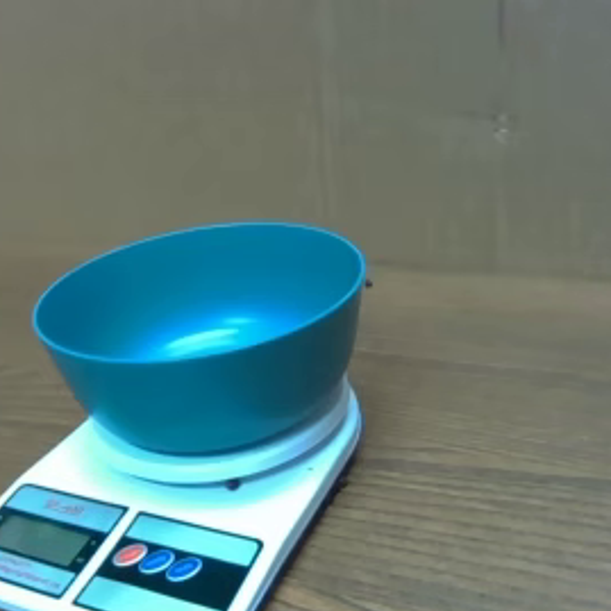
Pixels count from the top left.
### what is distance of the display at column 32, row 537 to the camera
35.0 cm

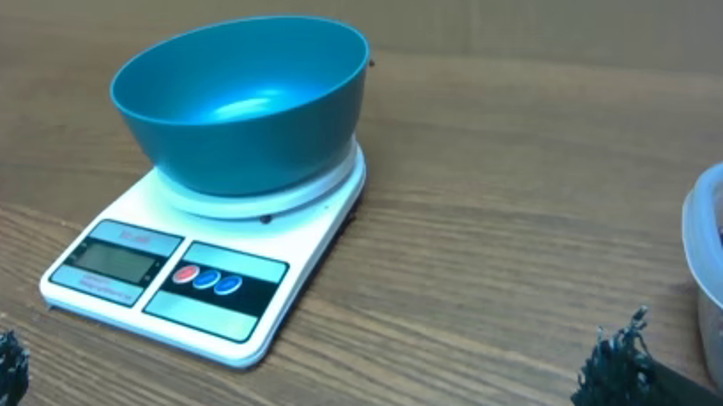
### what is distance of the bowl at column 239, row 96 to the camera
45.3 cm

